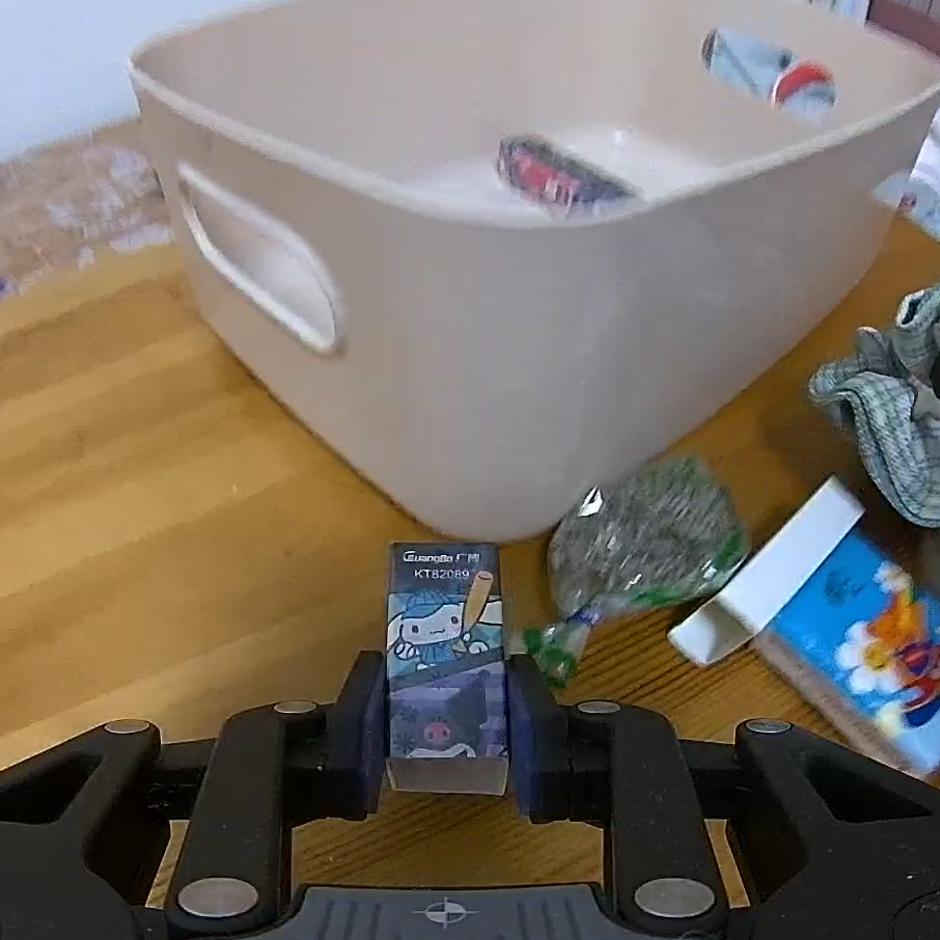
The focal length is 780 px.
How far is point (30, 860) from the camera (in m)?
0.061
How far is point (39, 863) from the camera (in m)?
0.061
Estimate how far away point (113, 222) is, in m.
0.359
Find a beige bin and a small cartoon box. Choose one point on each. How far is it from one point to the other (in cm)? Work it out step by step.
Beige bin: pixel (492, 353), depth ≈ 15.8 cm
Small cartoon box: pixel (446, 676), depth ≈ 13.1 cm
Offset in the image plane ≈ 6.1 cm
Depth offset = 15.8 - 13.1 = 2.7 cm
Straight-line distance = √(offset in the image plane² + depth offset²) = √(6.1² + 2.7²) = 6.7 cm
